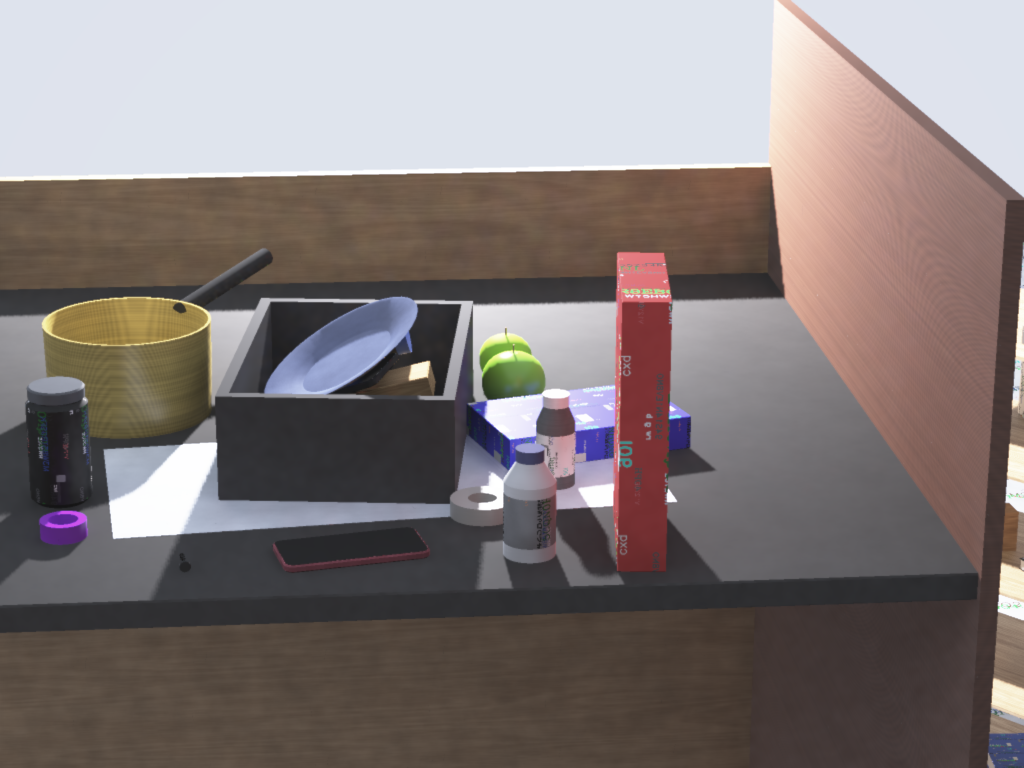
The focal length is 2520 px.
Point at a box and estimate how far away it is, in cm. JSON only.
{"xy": [642, 411], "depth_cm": 252.2}
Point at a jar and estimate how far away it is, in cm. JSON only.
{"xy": [58, 442], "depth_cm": 271.2}
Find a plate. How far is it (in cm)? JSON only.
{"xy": [344, 348], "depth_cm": 289.7}
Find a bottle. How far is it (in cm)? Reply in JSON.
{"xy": [557, 436], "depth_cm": 278.0}
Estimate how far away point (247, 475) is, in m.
2.756
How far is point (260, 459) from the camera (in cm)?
274.9
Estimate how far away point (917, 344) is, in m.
2.800
